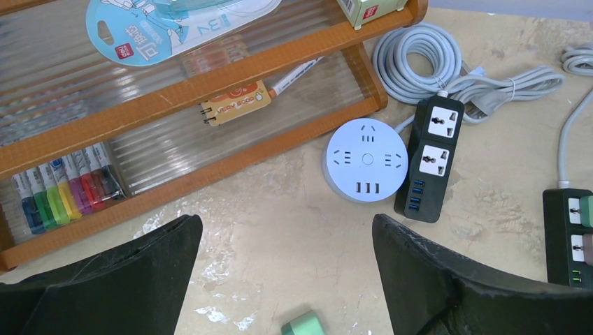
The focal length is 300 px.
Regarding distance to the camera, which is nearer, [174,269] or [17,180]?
[174,269]

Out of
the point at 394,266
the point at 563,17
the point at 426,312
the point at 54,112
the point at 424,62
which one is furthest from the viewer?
the point at 563,17

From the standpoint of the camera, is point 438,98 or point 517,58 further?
point 517,58

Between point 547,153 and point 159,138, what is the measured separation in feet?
1.821

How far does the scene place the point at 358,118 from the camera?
389 mm

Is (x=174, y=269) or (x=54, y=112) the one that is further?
(x=54, y=112)

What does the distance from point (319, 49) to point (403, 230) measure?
190 mm

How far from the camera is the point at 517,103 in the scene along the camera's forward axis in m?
0.455

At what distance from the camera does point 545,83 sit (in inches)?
16.98

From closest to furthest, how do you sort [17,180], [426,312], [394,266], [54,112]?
[426,312] → [394,266] → [54,112] → [17,180]

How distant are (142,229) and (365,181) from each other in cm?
28.1

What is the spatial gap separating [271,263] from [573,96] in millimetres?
529

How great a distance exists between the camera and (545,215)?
0.430 metres

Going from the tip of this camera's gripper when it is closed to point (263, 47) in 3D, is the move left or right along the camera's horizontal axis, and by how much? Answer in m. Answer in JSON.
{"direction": "left", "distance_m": 0.023}

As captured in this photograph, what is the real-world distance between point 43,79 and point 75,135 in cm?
5.5

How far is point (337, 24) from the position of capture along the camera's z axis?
0.261 m

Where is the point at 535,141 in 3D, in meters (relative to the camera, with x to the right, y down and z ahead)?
(0.354, -0.044, 0.449)

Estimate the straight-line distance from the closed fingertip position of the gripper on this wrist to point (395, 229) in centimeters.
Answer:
5.5

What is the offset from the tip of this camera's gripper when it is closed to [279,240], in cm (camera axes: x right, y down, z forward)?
(-2.0, 6.4, 23.4)

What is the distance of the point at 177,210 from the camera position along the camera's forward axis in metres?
0.373

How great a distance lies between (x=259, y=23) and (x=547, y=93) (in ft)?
1.450

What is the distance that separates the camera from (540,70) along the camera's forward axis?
42.5 centimetres

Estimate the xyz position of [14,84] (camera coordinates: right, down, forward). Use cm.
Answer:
(-21.9, -6.6, 22.8)

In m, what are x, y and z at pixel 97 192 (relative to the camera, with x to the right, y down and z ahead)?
(-0.227, 0.025, 0.332)

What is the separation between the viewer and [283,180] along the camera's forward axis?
39.4cm

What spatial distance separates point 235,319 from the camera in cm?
36.2

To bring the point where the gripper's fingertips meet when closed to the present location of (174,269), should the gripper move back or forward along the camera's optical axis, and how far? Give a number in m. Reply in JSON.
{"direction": "back", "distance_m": 0.032}
